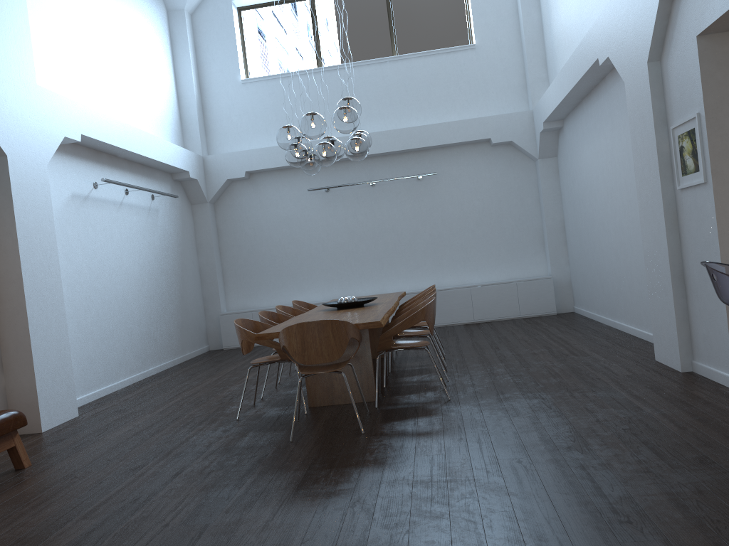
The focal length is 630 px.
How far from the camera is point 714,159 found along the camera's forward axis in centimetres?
444

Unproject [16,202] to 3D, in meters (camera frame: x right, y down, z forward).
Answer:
(-3.18, -0.64, 5.78)

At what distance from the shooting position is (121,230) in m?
8.32

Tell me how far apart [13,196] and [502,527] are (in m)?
5.17

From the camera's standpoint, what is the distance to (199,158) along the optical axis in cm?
1072

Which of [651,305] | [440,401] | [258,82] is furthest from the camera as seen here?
[258,82]

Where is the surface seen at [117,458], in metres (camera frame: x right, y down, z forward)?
(-1.78, 1.34, 4.56)

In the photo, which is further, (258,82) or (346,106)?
(258,82)

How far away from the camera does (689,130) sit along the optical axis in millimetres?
4689

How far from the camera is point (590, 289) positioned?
9.08 metres

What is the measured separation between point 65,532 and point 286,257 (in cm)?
800

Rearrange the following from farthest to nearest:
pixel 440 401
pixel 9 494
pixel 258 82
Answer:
pixel 258 82 > pixel 440 401 > pixel 9 494

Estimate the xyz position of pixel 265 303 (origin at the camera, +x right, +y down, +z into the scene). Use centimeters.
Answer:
(-175, 55, 1114)

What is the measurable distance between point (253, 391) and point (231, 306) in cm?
484

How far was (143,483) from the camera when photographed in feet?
12.8

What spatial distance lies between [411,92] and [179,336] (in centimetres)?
557

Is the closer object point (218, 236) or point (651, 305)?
point (651, 305)

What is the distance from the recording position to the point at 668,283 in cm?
521

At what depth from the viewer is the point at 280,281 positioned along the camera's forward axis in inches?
437

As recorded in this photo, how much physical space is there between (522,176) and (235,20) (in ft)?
18.8

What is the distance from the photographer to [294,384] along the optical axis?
671 centimetres

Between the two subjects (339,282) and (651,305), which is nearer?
(651,305)

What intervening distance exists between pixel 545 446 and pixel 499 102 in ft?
26.4
